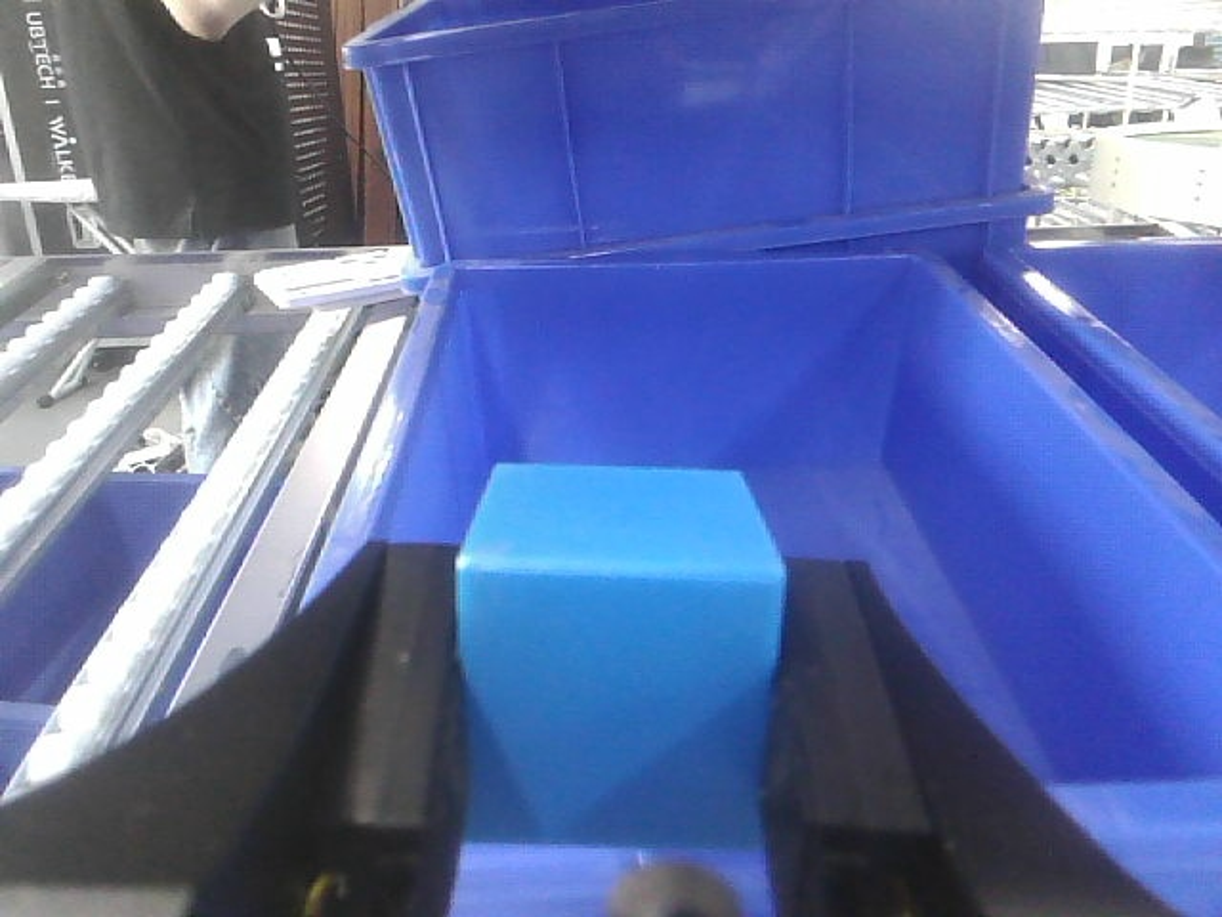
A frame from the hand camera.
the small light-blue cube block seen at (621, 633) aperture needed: 3.3 centimetres.
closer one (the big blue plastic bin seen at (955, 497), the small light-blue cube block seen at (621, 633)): The small light-blue cube block.
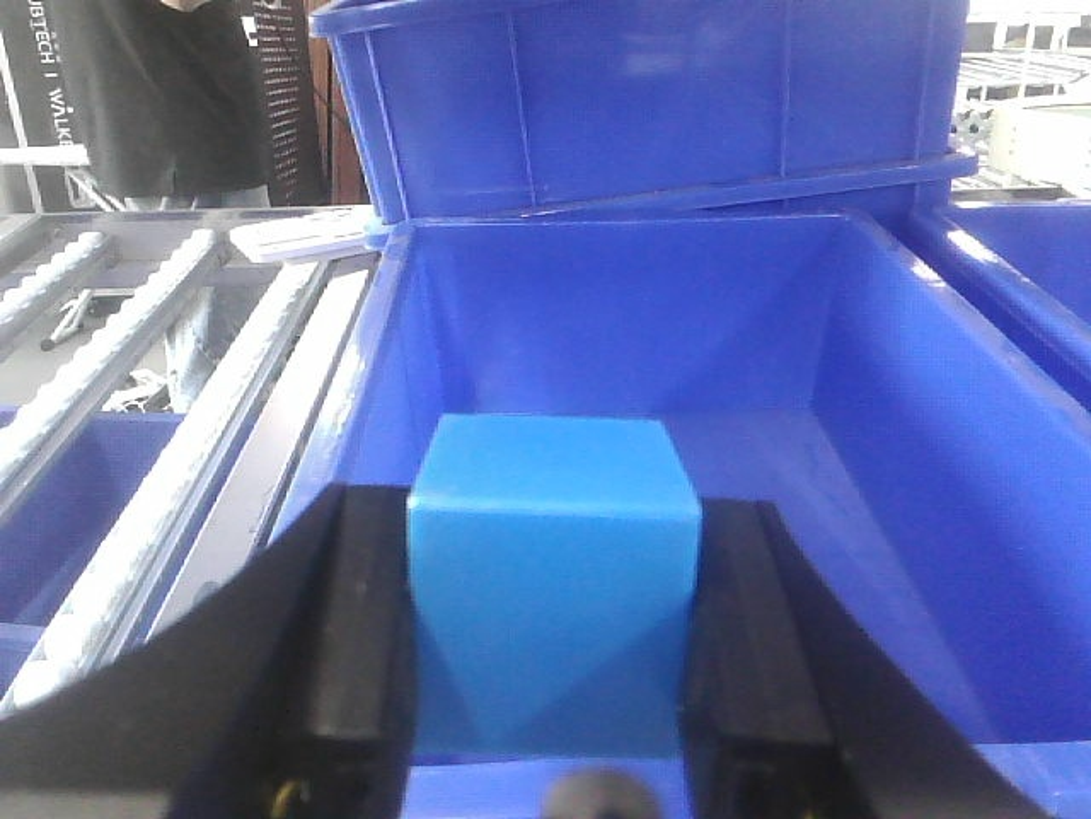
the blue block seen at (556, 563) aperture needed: 3.3 centimetres.
